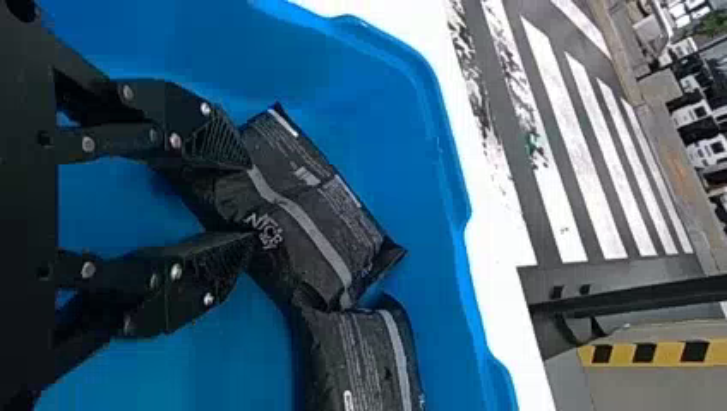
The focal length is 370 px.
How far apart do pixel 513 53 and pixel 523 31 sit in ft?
1.502

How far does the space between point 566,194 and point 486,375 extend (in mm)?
2550

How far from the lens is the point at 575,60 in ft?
11.812

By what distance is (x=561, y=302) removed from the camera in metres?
1.383

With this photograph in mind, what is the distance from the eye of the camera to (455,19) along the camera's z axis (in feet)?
7.284

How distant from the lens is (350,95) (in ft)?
0.843

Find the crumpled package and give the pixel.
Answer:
[312,213]

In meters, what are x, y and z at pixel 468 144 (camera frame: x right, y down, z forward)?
(0.103, -0.061, 0.383)

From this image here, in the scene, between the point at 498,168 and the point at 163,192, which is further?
the point at 498,168

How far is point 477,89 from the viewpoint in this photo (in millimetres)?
2111

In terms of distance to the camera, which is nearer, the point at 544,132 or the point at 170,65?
the point at 170,65

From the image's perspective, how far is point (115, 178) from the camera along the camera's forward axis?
0.175 metres

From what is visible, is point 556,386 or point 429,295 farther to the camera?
point 556,386

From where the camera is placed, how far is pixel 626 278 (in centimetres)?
262.7

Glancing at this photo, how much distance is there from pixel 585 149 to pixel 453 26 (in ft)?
5.139

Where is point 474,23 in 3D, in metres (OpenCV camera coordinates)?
(0.680, -1.171, 2.389)

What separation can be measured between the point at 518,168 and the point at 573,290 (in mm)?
746

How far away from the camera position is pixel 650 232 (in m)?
3.336
